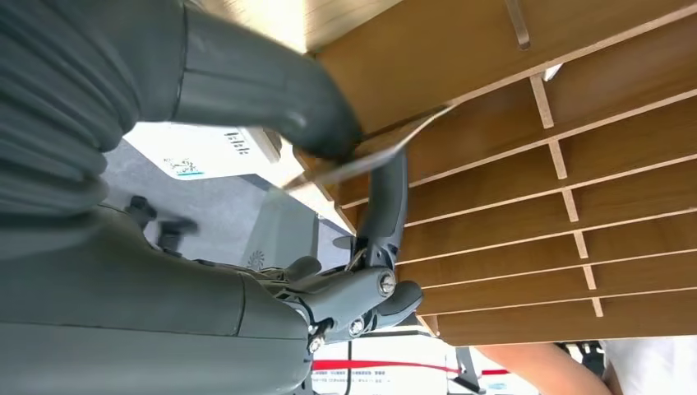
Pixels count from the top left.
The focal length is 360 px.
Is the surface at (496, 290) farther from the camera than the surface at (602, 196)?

yes

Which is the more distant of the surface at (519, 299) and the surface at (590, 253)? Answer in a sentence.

The surface at (519, 299) is the more distant one.

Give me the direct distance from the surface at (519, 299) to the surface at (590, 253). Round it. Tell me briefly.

Around 2 inches, point to point.

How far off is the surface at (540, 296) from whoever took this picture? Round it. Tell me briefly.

Roughly 8 inches.

